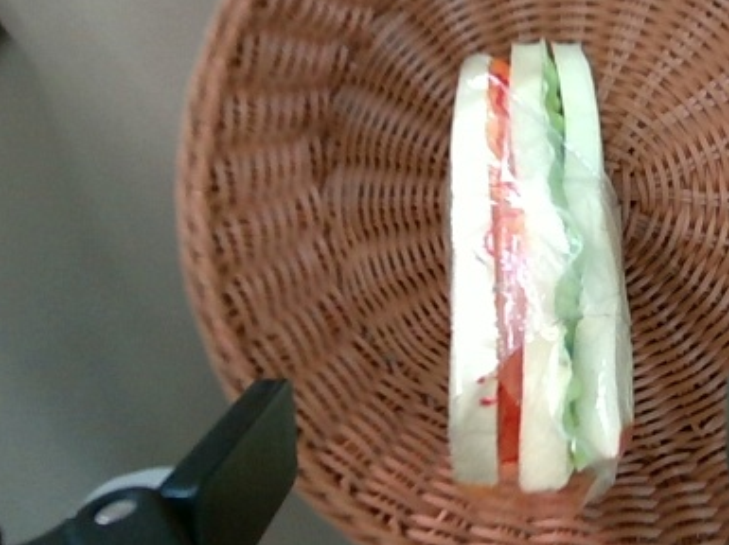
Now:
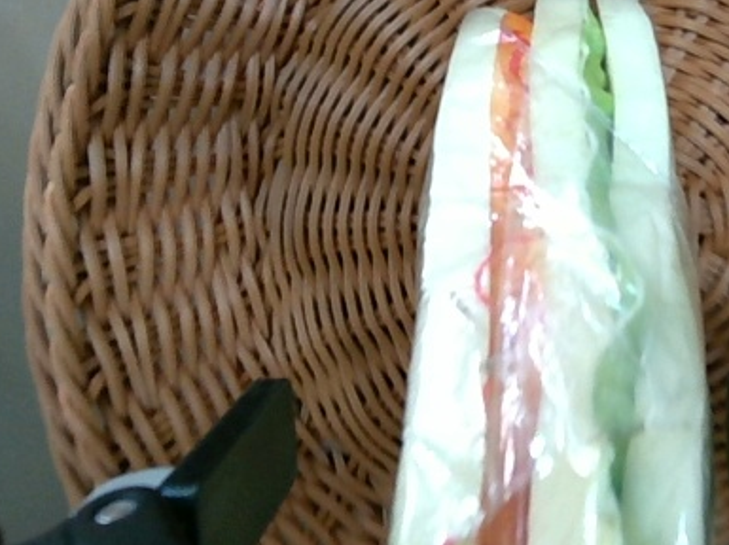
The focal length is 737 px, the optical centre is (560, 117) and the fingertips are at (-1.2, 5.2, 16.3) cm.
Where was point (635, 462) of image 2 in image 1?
[578, 333]
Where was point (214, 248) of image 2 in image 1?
[299, 226]
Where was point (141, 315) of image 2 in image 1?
[257, 274]
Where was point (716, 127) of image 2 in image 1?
[638, 129]
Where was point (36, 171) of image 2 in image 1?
[184, 183]
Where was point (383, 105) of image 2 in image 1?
[409, 121]
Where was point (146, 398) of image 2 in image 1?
[267, 328]
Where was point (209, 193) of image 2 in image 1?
[292, 189]
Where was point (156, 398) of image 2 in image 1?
[273, 328]
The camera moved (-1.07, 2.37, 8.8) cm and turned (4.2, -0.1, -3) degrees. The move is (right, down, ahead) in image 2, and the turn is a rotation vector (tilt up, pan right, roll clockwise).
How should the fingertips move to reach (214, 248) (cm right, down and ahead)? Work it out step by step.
Match in image 1: (299, 226)
Lens distortion: small
Without the rotation = (299, 226) rotated by (-4.2, 0.1, 3) degrees = (290, 268)
Disparity in x = 290 - 214 = 76 px
Pixels from centre = 290 - 560 = -270 px
Depth = (focal length * move right - pixels from centre * move ahead) / disparity = (737 * (-1.07) - (-270) * 8.8) / 76 = (-788.59 - (-2376)) / 76 = 1587.41 / 76 = 20.9 cm
Right of the camera = (x - centre x) * depth / focal length = (214 - 560) * 20.9 / 737 = -9.8 cm
Down from the camera = (y - centre y) * depth / focal length = (248 - 117) * 20.9 / 737 = 3.7 cm
Offset = (right, down, depth) - fingertips = (-9.8, 3.7, 20.9) - (-1.2, 5.2, 16.3) = (-8.6, -1.5, 4.6) cm
If I closed now, would that point be between the fingertips? no
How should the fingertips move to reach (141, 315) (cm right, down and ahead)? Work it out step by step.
Match in image 1: (257, 274)
Lens distortion: small
Without the rotation = (257, 274) rotated by (-4.2, 0.1, 3) degrees = (244, 315)
Disparity in x = 244 - 141 = 103 px
Pixels from centre = 244 - 560 = -316 px
Depth = (focal length * move right - pixels from centre * move ahead) / disparity = (737 * (-1.07) - (-316) * 8.8) / 103 = (-788.59 - (-2780.8)) / 103 = 1992.21 / 103 = 19.3 cm
Right of the camera = (x - centre x) * depth / focal length = (141 - 560) * 19.3 / 737 = -11.0 cm
Down from the camera = (y - centre y) * depth / focal length = (315 - 117) * 19.3 / 737 = 5.2 cm
Offset = (right, down, depth) - fingertips = (-11.0, 5.2, 19.3) - (-1.2, 5.2, 16.3) = (-9.8, 0.0, 3.0) cm
If I closed now, would that point be between the fingertips? no
